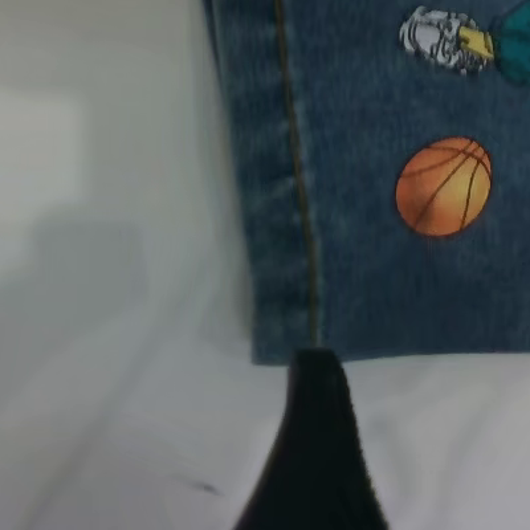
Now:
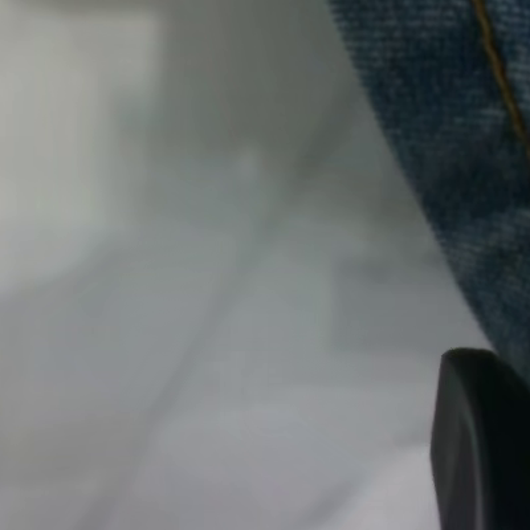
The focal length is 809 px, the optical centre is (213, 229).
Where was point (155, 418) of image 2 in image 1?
[158, 362]
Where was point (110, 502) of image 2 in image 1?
[119, 430]
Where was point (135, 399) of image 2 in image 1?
[144, 346]
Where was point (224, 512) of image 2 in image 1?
[205, 443]
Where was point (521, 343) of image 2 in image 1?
moved
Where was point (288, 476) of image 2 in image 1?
[255, 415]
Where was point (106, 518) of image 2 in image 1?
[115, 443]
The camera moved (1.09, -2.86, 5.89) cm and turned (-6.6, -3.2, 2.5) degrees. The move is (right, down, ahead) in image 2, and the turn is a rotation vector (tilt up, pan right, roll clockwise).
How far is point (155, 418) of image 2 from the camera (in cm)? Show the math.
Same point in image 1: (158, 362)
Lens distortion: small
With the camera's turn undone = (158, 362) rotated by (6.6, 3.2, -2.5) degrees = (207, 269)
Disparity in y = 269 - 418 = -149 px
Pixels from centre = 269 - 229 = 40 px
Depth = (focal length * move down - pixels from centre * move ahead) / disparity = (809 * (-2.86) - 40 * 5.89) / (-149) = (-2313.74 - 235.6) / (-149) = -2549.34 / (-149) = 17.1 cm
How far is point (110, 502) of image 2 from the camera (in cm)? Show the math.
Same point in image 1: (119, 430)
Lens distortion: small
With the camera's turn undone = (119, 430) rotated by (6.6, 3.2, -2.5) degrees = (173, 336)
Disparity in y = 336 - 502 = -166 px
Pixels from centre = 336 - 229 = 107 px
Depth = (focal length * move down - pixels from centre * move ahead) / disparity = (809 * (-2.86) - 107 * 5.89) / (-166) = (-2313.74 - 630.23) / (-166) = -2943.97 / (-166) = 17.7 cm
